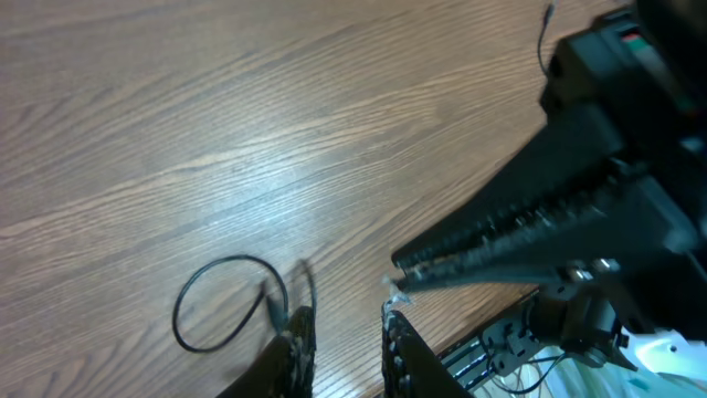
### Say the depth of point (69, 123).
Roughly 0.416m from the viewpoint.

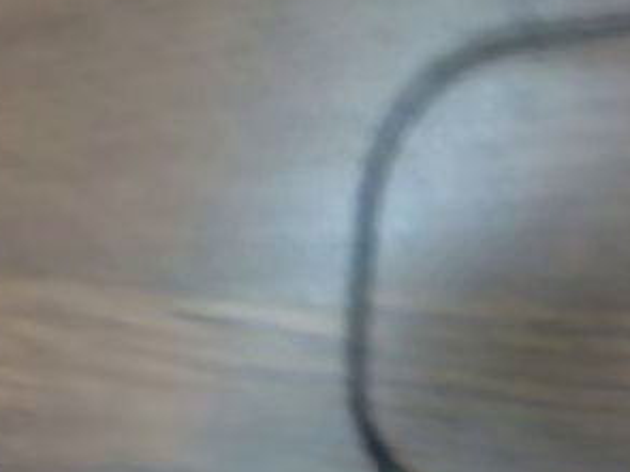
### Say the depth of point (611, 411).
Roughly 0.244m from the viewpoint.

